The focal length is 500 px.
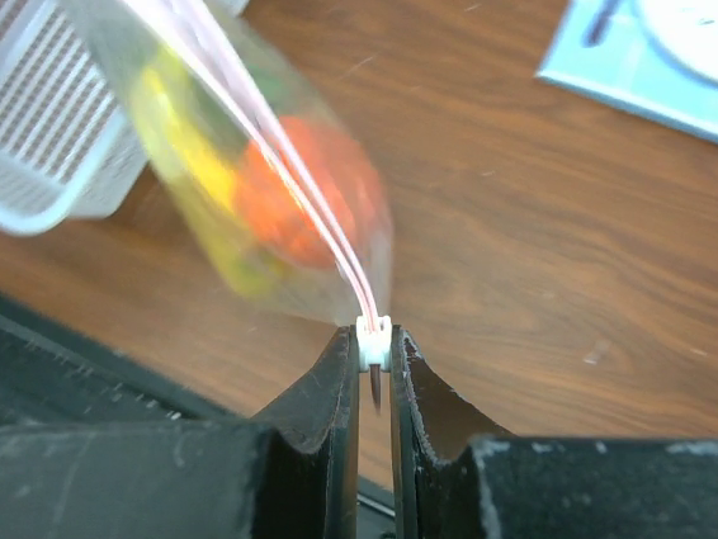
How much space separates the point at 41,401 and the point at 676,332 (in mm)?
555

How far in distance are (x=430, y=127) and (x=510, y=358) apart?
218mm

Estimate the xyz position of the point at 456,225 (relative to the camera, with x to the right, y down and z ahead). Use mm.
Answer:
(86, -39, 438)

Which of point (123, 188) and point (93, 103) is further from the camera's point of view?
point (93, 103)

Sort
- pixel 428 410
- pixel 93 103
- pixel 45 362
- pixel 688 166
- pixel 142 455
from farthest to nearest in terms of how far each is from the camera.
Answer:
1. pixel 93 103
2. pixel 45 362
3. pixel 688 166
4. pixel 428 410
5. pixel 142 455

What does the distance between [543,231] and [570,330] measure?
0.288 feet

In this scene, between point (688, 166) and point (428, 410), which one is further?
point (688, 166)

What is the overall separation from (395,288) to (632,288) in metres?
0.20

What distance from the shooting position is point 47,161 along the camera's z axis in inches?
19.39

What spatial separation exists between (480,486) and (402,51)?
496 millimetres

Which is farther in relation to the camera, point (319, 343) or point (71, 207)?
point (319, 343)

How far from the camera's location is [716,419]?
38.5 cm

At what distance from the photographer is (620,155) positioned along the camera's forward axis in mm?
432

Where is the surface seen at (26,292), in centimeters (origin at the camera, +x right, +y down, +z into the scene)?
(-31.2, 2.2, 47.6)

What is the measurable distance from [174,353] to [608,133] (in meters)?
0.43

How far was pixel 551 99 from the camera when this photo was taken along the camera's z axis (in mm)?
448

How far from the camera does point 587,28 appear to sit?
452 millimetres

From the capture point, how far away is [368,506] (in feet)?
1.33

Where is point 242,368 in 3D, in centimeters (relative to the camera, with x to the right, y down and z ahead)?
(-10.1, 8.6, 43.8)

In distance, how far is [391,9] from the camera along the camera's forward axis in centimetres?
48.3

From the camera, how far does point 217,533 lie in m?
0.03

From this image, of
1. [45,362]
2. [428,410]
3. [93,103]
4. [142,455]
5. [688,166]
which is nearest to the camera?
[142,455]

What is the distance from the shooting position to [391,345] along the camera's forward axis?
12.9 centimetres
